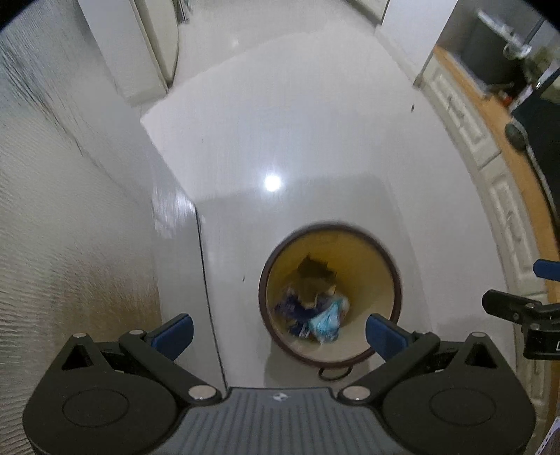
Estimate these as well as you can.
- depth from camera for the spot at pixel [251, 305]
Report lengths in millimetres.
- ~672 millimetres
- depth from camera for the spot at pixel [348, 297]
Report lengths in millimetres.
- ~657 millimetres
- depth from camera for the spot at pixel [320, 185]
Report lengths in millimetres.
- ~753 millimetres
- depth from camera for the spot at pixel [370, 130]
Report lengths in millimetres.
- ~810 millimetres
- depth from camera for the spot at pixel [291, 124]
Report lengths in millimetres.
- ~802 millimetres
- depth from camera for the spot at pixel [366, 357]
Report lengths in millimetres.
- ~402 millimetres
